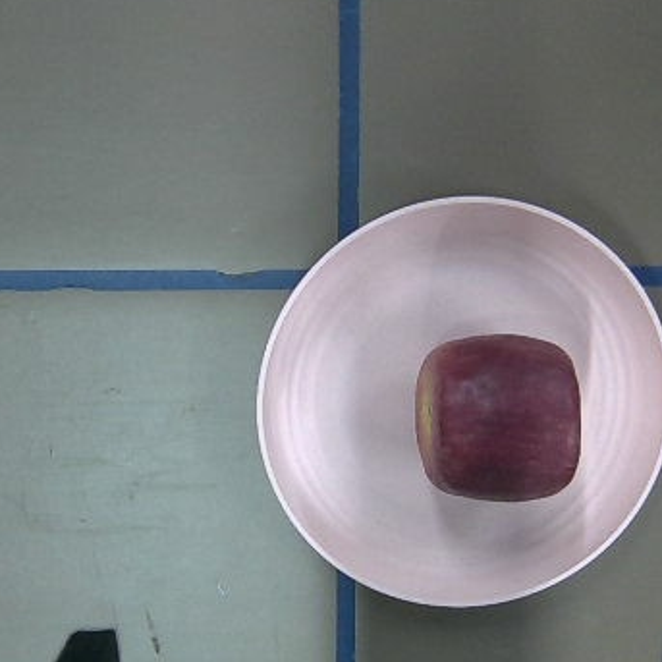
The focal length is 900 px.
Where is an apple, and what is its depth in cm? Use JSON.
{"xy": [495, 394], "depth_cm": 37.6}
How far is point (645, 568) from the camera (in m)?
0.474
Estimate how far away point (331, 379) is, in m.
0.444
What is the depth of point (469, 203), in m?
0.411
